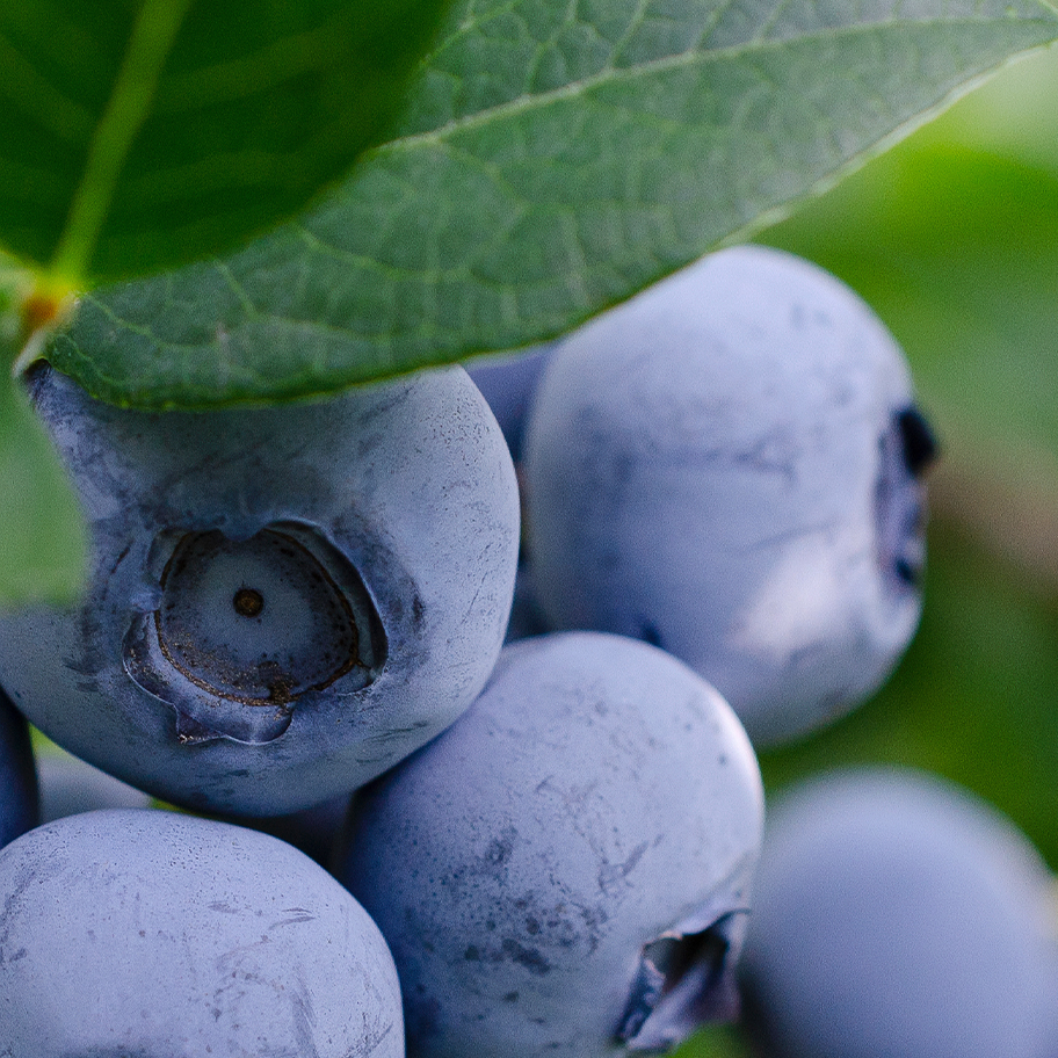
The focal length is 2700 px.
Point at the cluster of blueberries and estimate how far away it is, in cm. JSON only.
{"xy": [309, 895], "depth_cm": 8.0}
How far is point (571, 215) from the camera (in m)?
0.07
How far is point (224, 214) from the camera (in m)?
0.07
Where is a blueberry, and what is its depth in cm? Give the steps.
Pixel: (269, 589)
Opposite edges: (11, 695), (513, 488)
Size in pixels = √((513 − 11)² + (695 − 488)²) = 543 px
True size ≈ 1.6 cm
Depth = focal length × true size ÷ size in pixels = 2700 × 1.6 ÷ 543 = 8.0 cm
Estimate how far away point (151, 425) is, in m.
0.08
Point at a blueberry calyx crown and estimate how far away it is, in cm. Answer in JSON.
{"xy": [251, 628], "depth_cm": 8.3}
